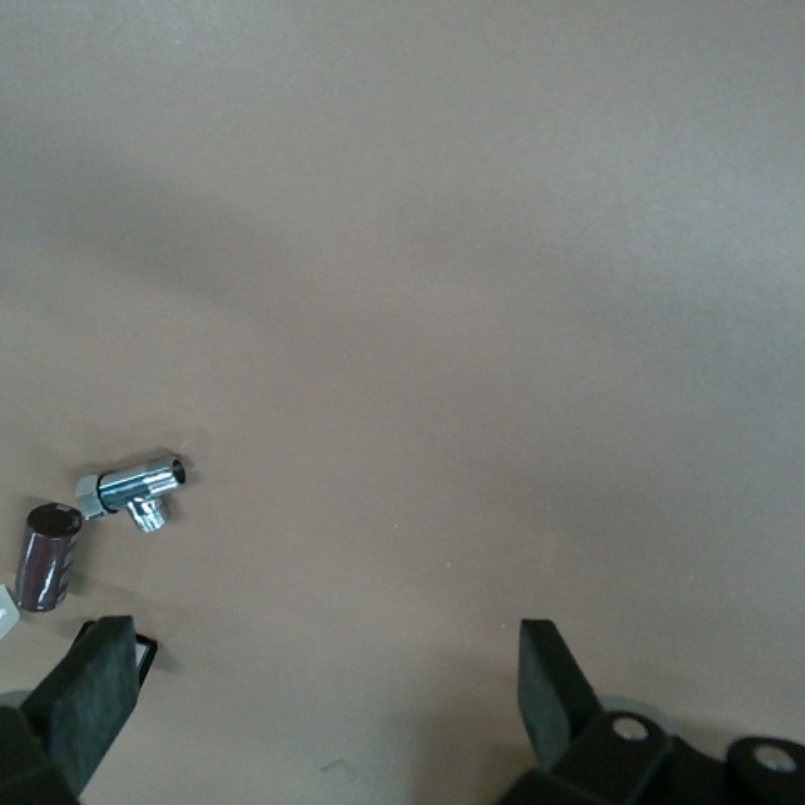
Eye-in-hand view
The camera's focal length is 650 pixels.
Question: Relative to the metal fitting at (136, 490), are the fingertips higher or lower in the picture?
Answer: Lower

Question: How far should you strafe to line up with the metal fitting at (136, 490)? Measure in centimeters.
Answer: 11.6 to the left

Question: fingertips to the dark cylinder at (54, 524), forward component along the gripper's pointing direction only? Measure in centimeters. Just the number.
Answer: 20.5

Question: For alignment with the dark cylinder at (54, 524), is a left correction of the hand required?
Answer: Yes

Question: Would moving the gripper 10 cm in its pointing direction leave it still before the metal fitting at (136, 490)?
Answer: Yes

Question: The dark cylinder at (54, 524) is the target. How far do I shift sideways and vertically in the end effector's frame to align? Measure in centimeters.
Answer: 16.9 to the left, then 2.1 down

